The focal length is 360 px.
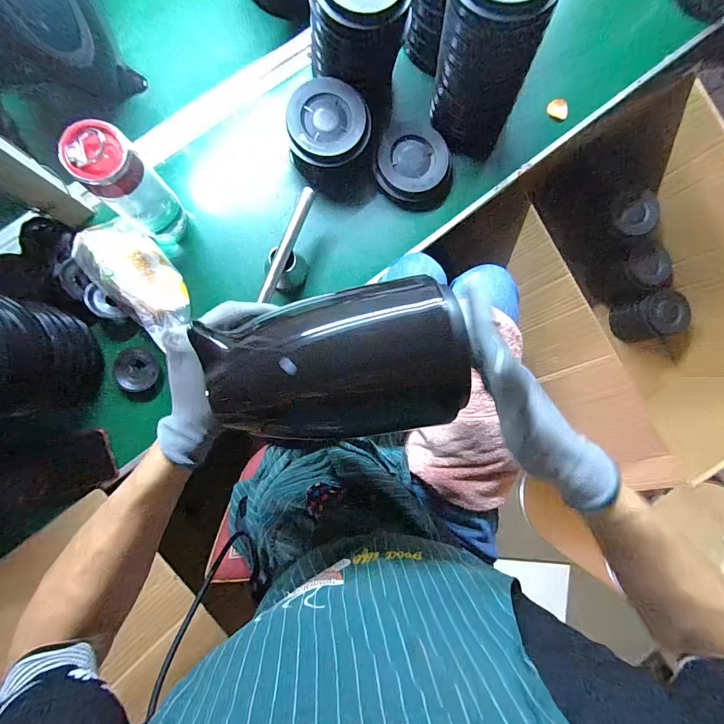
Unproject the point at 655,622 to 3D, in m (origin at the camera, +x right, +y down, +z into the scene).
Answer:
(0.243, 0.215, 0.300)

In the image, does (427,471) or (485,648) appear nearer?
(485,648)

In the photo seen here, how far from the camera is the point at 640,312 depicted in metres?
0.944

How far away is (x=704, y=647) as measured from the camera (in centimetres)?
27.6

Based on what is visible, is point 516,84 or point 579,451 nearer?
point 579,451

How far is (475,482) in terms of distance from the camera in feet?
1.581

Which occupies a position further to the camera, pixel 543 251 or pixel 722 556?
pixel 722 556

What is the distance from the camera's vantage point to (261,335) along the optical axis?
1.031 ft

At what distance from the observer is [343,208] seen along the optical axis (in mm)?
564

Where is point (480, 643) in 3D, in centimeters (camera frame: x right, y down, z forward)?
(7.8, 18.6, 24.0)

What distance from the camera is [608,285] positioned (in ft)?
3.214

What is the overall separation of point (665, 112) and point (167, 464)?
110.4 cm

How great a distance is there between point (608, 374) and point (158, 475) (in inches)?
28.84

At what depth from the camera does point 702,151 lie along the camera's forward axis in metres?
0.734

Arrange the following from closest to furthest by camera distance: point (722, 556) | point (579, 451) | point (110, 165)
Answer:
1. point (579, 451)
2. point (110, 165)
3. point (722, 556)

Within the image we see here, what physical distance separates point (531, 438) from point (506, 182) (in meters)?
0.493

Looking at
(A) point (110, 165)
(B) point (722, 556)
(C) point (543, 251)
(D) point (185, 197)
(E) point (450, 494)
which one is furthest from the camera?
(B) point (722, 556)

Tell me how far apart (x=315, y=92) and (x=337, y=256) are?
22.0 cm

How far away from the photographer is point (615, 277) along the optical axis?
3.144 feet

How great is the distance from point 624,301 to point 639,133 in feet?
1.277

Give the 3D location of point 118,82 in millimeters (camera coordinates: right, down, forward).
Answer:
(-352, -405, 528)

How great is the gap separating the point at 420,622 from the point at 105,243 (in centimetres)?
57.1

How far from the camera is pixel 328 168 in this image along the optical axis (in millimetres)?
525
